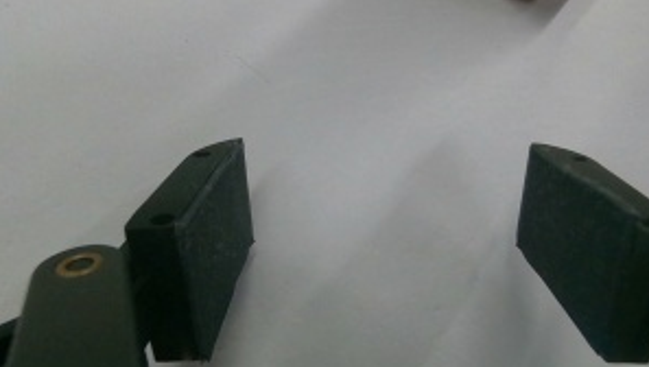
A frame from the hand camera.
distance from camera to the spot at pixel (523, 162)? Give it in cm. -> Roughly 12.6 cm from the viewpoint.
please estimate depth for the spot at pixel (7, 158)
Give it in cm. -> Depth: 11.2 cm.
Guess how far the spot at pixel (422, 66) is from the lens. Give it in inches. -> Around 5.4 in.
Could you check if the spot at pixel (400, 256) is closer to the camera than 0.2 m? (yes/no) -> yes
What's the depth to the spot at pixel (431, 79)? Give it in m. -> Around 0.135 m.
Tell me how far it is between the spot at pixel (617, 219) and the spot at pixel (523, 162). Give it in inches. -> Around 2.3 in.
